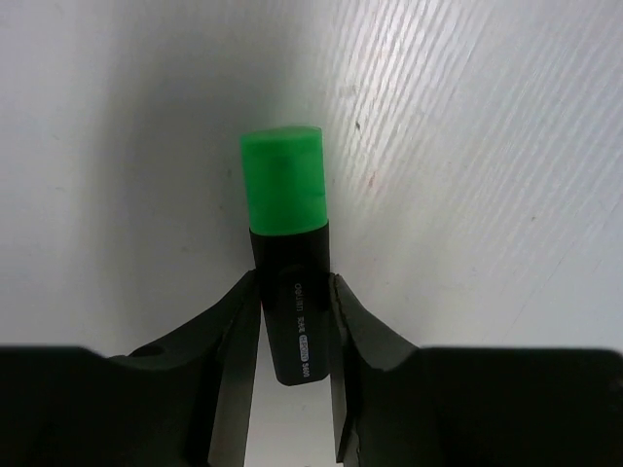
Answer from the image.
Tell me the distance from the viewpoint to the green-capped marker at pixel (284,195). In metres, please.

Approx. 0.123 metres

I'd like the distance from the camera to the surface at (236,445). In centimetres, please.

Approx. 9.2 centimetres

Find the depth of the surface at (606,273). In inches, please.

Approx. 6.4 inches

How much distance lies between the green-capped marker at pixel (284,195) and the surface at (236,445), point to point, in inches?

Approx. 2.8 inches

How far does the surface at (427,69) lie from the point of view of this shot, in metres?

Approx. 0.128 metres

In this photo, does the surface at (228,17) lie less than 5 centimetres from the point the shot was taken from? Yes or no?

No

